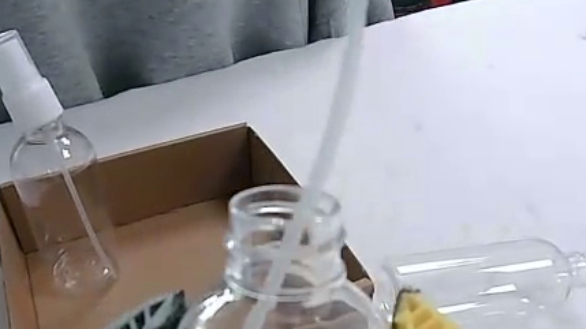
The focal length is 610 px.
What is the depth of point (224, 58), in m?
0.607
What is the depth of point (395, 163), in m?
0.457
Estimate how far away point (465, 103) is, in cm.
51.4
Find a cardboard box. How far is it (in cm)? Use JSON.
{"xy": [170, 190], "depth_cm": 42.3}
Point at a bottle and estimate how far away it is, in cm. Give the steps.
Location: (53, 172)
Opposite edges: (11, 172), (93, 151)
Size in pixels = √((93 − 11)² + (172 − 151)²) = 85 px
True size ≈ 4.6 cm
Depth = focal length × true size ÷ size in pixels = 610 × 4.6 ÷ 85 = 33.0 cm
